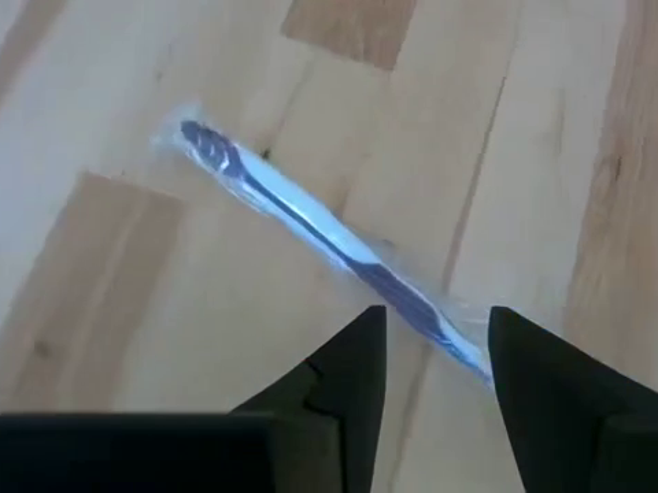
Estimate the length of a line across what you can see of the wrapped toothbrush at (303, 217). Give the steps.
True span: about 13.5 cm
Endpoints: (180, 125), (482, 352)
Apparent span = sqrt((482 - 180)^2 + (352 - 125)^2) = 378 px
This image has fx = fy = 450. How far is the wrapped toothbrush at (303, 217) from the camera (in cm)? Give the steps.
Distance from the camera = focal length * true span / apparent span = 450 * 13.5 / 378 = 16.1 cm
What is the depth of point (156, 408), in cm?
14.1
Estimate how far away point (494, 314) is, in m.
0.10
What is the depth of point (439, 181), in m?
0.17
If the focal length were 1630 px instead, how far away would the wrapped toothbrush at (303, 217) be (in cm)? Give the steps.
Distance from the camera = focal length * true span / apparent span = 1630 * 13.5 / 378 = 58.2 cm
